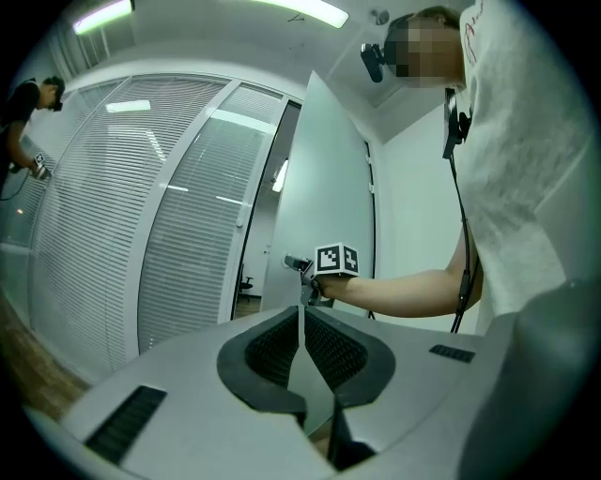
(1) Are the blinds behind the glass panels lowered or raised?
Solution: Lowered
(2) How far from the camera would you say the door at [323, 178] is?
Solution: About 33.0 inches.
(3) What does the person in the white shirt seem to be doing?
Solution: They seem to be opening or closing a door by its handle.
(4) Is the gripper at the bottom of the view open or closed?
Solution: Nearly closed, with a narrow gap
